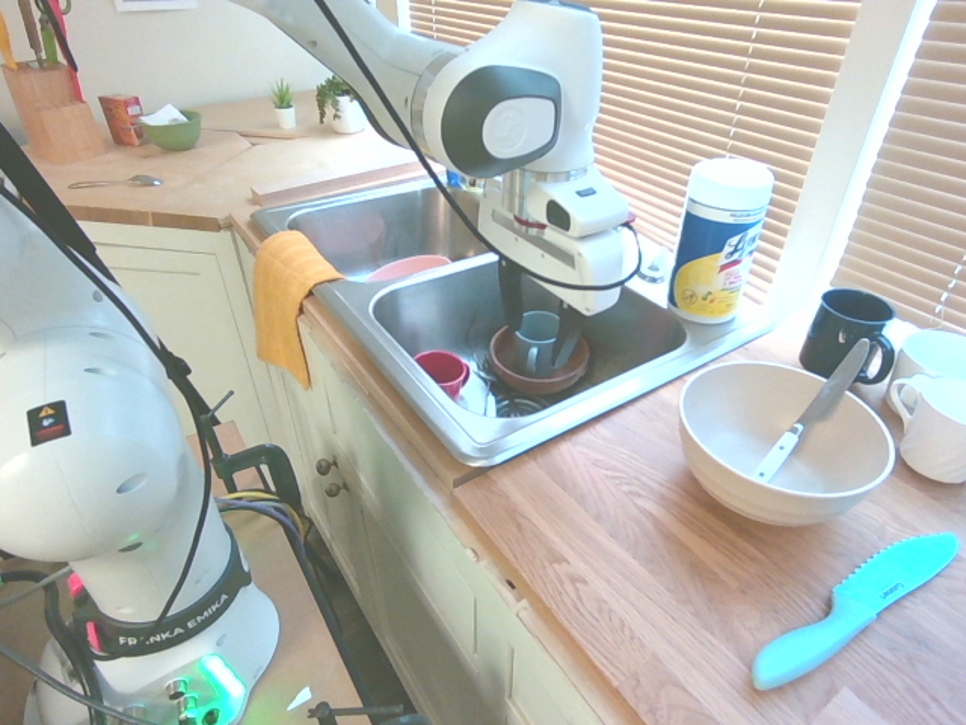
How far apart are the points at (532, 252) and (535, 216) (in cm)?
6.3
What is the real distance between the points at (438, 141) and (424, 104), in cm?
3.0
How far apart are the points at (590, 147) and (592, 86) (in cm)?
5.5
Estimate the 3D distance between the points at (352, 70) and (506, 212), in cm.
21.0
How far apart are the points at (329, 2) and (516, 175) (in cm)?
20.3
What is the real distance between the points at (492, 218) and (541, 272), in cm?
9.4
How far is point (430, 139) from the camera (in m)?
0.471
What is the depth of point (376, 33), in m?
0.484
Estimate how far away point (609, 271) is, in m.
0.544
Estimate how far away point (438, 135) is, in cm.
45.9
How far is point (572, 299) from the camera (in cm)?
57.8
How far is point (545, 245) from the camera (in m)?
0.590
